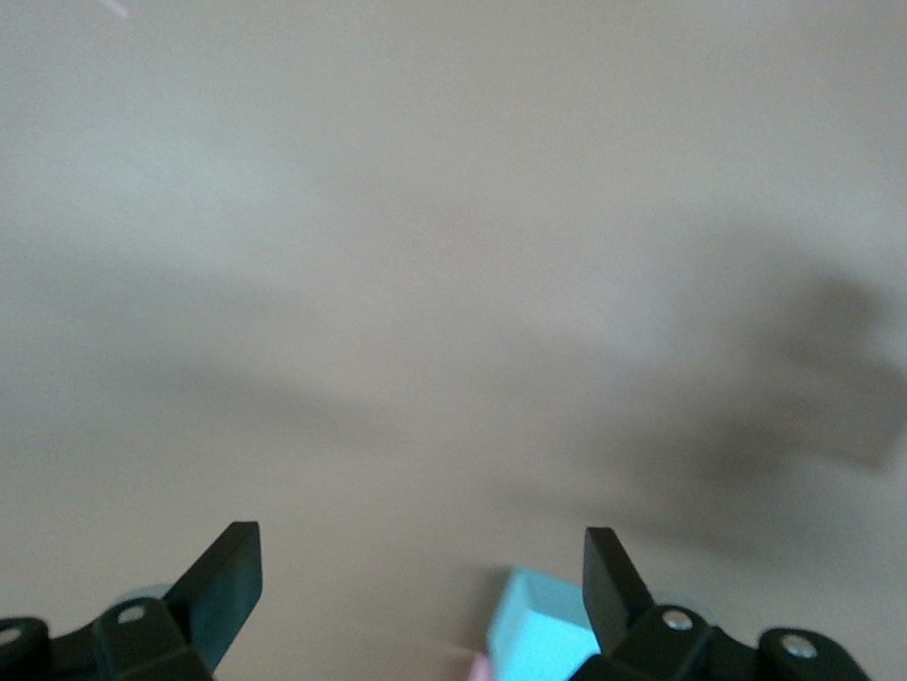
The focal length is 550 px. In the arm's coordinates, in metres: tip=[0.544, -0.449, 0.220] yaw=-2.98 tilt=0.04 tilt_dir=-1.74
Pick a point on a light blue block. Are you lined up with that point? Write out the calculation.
Light blue block: at (540, 634)
Spot straight below the gripper: (440, 418)
Gap right in the image ≈ 0.059 m
Gap up in the image ≈ -0.120 m
Image right, in the arm's axes = (cos(yaw), sin(yaw)) = (cos(-2.98), sin(-2.98)) = (-0.987, -0.161)
Image up, in the arm's axes = (-sin(yaw), cos(yaw)) = (0.161, -0.987)
Move = gap right × image right + gap up × image up = 0.059 × (-0.987, -0.161) + (-0.120) × (0.161, -0.987) = (-0.078, 0.109) m
New position = tip + move = (0.544, -0.449) + (-0.078, 0.109) = (0.466, -0.340) m
Distance to move = √((-0.078)² + 0.109²) = 0.134 m
Lined up (within 0.02 m)? 0.134 ≥ 0.02, so no
